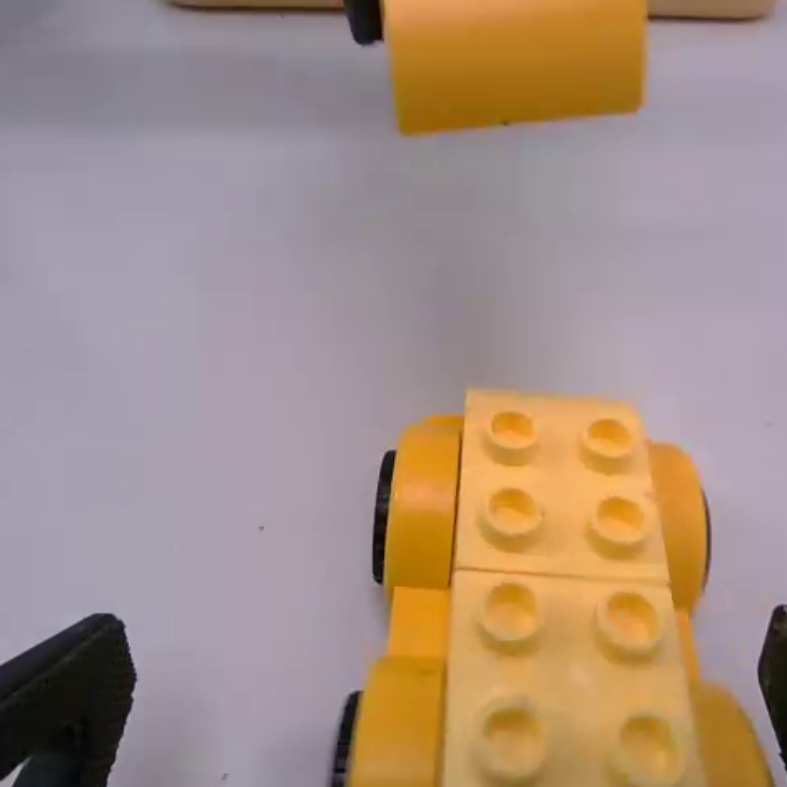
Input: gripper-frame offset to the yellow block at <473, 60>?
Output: 0.3 centimetres right, then 7.6 centimetres up, then 2.2 centimetres forward.
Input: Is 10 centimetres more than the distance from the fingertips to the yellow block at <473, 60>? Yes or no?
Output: Yes.
